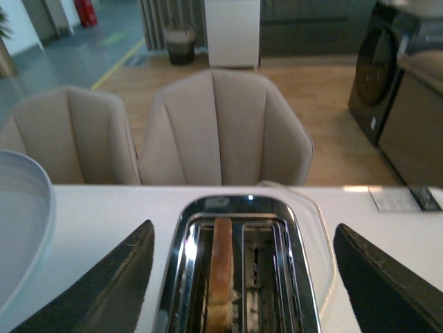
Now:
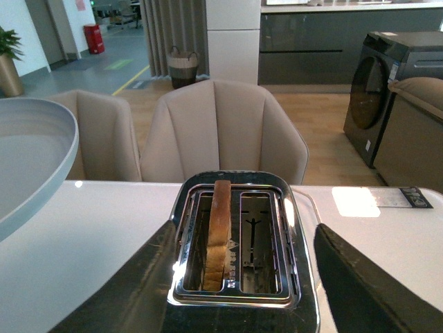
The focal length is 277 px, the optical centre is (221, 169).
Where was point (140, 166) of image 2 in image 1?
[138, 168]
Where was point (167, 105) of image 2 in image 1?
[163, 101]
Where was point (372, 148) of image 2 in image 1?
[377, 126]
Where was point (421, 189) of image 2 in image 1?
[431, 190]
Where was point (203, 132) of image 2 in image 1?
[202, 128]
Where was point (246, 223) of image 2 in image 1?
[249, 252]
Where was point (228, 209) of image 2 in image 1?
[229, 260]
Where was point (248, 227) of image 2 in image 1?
[251, 255]
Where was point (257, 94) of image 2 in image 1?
[258, 86]
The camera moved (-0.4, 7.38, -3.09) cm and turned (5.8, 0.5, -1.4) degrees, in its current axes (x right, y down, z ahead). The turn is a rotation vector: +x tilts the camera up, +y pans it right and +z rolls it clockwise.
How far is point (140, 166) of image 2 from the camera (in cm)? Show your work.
Match in image 1: (138, 168)
Lens distortion: small
Without the rotation = (138, 168) rotated by (-5.8, -0.5, 1.4) degrees = (135, 194)
Disparity in y = 194 - 166 = 28 px
Pixels from centre = 194 - 169 = 25 px
Depth = (focal length × move down - pixels from centre × move ahead) / disparity = (277 × 7.38 - 25 × (-3.09)) / 28 = (2044.26 - (-77.25)) / 28 = 2121.51 / 28 = 75.8 cm
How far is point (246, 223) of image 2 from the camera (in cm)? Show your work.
Match in image 1: (249, 252)
Lens distortion: small
Without the rotation = (249, 252) rotated by (-5.8, -0.5, 1.4) degrees = (245, 284)
Disparity in y = 284 - 223 = 61 px
Pixels from centre = 284 - 169 = 115 px
Depth = (focal length × move down - pixels from centre × move ahead) / disparity = (277 × 7.38 - 115 × (-3.09)) / 61 = (2044.26 - (-355.35)) / 61 = 2399.61 / 61 = 39.3 cm
